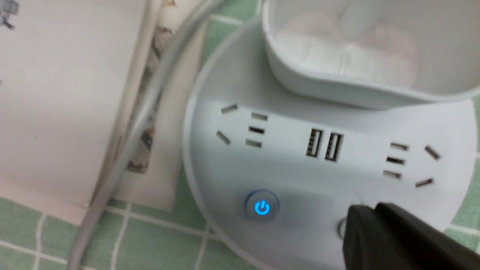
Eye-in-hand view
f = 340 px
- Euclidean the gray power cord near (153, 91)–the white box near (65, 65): 4.0 cm
